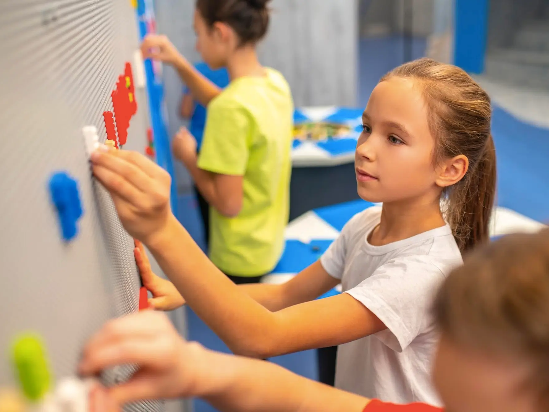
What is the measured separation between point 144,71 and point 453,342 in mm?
1139

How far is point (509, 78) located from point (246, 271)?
14.2 feet

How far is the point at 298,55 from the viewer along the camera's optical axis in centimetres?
313

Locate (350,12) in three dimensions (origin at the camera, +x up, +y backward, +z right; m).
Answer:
(1.14, -3.09, 0.45)

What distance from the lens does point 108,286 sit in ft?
1.78

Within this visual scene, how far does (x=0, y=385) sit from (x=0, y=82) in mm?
175

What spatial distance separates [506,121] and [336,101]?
5.61ft

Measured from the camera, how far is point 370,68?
19.4 feet

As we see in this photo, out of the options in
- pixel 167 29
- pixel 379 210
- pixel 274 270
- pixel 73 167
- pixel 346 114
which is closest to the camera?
pixel 73 167

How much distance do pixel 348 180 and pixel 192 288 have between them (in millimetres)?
1524

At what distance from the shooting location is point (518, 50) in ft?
16.1

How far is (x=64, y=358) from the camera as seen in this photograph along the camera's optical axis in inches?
14.7

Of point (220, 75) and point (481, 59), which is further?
point (481, 59)

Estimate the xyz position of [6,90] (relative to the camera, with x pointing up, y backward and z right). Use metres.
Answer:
(0.07, -0.32, -0.16)

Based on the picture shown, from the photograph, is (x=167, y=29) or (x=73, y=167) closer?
(x=73, y=167)

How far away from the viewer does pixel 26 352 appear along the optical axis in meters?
0.26

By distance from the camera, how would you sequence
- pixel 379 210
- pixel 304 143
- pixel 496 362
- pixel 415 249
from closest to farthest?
pixel 496 362, pixel 415 249, pixel 379 210, pixel 304 143

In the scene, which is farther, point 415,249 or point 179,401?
point 179,401

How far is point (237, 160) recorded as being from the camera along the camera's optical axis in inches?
47.4

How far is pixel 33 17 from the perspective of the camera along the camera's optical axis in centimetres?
38

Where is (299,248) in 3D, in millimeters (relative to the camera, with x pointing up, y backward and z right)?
(-117, -1426, 69)

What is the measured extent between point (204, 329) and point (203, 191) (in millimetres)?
915

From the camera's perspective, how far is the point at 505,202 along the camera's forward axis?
9.87ft
